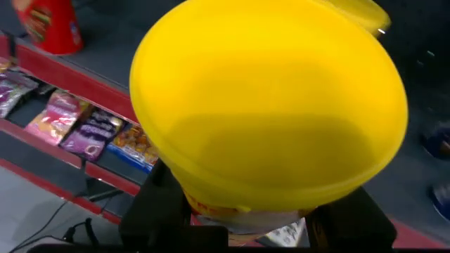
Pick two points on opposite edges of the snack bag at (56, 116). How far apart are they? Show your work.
Real span ≈ 10.1 cm
Endpoints: (45, 108), (70, 127)
Apparent span = √((70 - 45)² + (127 - 108)²) = 31 px
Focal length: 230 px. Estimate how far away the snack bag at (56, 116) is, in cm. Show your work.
Distance from the camera = focal length · real span / apparent span = 230 · 10.1 / 31 = 74.9 cm
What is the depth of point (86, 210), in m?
0.980
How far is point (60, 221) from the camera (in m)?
0.958
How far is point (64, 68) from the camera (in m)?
0.344
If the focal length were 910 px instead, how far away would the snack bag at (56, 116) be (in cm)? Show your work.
Distance from the camera = focal length · real span / apparent span = 910 · 10.1 / 31 = 296.5 cm
